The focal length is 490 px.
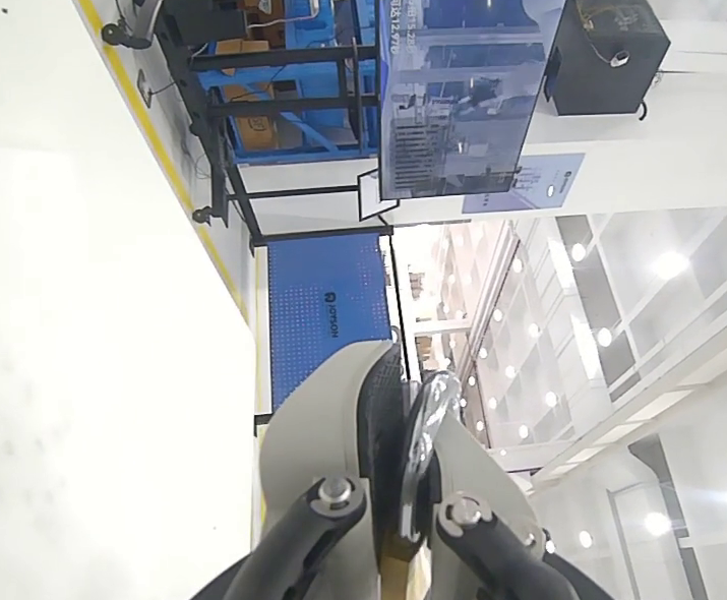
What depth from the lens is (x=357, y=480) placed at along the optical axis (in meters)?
0.087

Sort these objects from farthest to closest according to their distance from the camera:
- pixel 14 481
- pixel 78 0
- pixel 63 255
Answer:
pixel 78 0
pixel 63 255
pixel 14 481

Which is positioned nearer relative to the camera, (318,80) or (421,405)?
(421,405)

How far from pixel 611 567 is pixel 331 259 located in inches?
181.72

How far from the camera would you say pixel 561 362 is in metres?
5.728

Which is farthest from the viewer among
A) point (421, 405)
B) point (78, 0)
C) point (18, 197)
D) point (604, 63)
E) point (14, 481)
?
point (604, 63)

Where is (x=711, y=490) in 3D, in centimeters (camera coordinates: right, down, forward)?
(316.9, 168.8, 386.8)

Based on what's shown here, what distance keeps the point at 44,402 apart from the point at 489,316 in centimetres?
672.2

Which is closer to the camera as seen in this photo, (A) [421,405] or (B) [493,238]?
(A) [421,405]

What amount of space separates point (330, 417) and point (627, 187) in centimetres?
406.5

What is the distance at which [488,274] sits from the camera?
634.9 centimetres

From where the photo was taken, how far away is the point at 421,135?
271.1 centimetres

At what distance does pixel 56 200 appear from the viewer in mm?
328

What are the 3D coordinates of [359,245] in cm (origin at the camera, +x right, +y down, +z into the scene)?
(-2.6, -42.3, 404.3)

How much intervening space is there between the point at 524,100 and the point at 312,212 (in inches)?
70.20

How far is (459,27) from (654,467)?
4554 millimetres

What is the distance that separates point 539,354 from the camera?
613.0cm

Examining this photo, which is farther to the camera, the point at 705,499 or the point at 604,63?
the point at 705,499

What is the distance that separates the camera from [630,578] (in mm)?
4566

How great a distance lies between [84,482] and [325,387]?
0.927ft

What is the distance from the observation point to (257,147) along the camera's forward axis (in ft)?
10.736

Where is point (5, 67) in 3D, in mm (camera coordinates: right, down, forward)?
(-194, -125, 295)

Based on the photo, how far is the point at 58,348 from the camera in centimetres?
30.6
